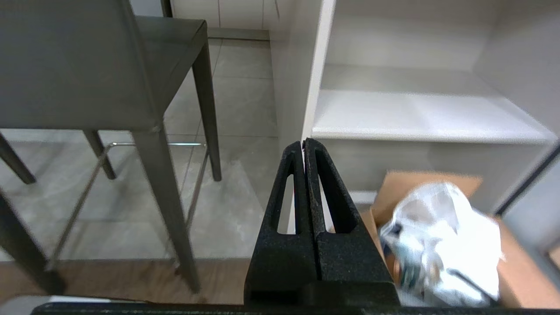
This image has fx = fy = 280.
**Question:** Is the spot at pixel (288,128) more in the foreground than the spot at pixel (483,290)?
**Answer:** no

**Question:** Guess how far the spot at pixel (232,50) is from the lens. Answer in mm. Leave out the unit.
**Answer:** 2009

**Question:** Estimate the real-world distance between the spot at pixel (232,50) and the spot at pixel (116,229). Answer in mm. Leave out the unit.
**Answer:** 1510

